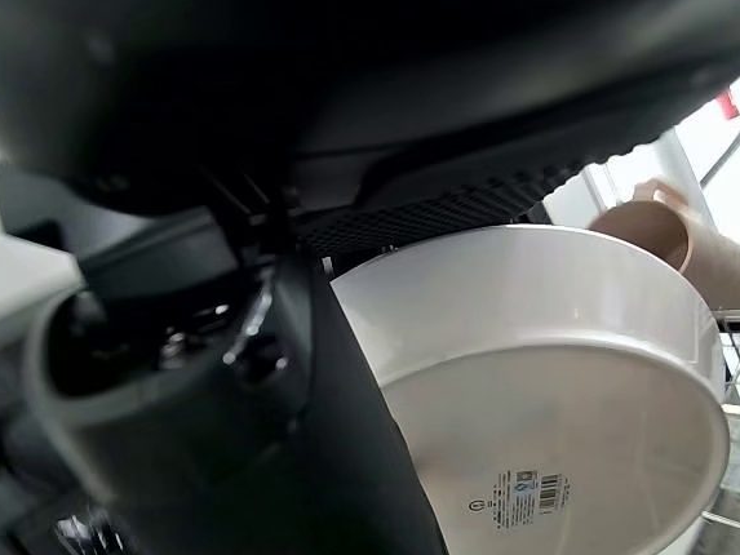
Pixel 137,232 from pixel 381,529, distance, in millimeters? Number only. 59
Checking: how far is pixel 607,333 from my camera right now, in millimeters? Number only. 104
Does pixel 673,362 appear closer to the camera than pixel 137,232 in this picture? No.
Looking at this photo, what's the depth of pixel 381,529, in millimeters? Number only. 64
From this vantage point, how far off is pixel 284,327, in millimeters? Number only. 53
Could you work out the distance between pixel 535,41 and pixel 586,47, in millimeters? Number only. 7
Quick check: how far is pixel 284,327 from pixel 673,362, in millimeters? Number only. 118
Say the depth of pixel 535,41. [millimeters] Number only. 43
